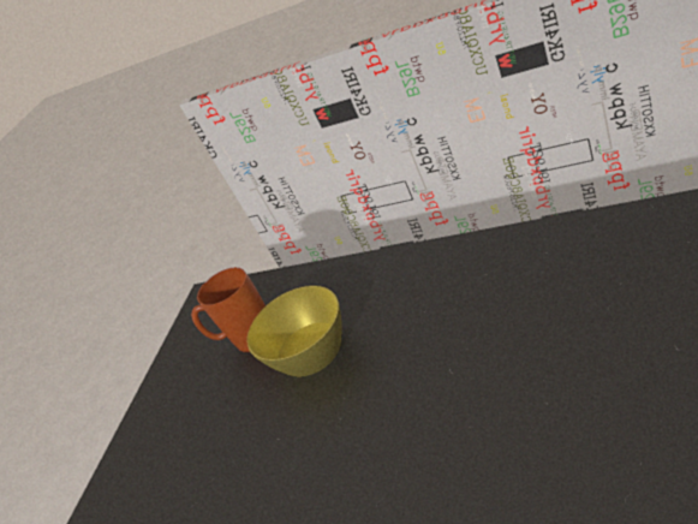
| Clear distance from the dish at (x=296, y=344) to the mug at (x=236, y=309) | 1.5 centimetres |
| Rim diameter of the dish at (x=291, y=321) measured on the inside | 14.5 centimetres |
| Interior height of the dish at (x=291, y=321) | 5.8 centimetres |
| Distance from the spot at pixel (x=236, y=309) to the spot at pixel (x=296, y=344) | 10.7 centimetres |
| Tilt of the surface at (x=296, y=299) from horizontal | 75 degrees |
